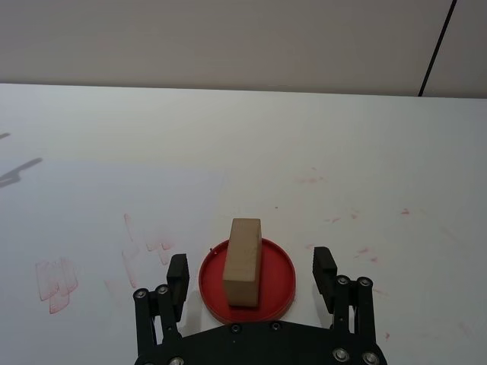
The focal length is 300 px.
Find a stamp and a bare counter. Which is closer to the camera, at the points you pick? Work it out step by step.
Stamp: at (242, 261), depth ≈ 18.1 cm
Bare counter: at (342, 136), depth ≈ 34.6 cm
Comparison: 18.1 < 34.6
Answer: stamp
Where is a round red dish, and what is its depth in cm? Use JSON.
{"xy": [209, 277], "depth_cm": 21.0}
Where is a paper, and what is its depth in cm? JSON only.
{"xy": [98, 212], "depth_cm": 26.9}
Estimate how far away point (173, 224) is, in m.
0.26
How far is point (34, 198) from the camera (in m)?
0.28
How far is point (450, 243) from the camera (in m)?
0.24
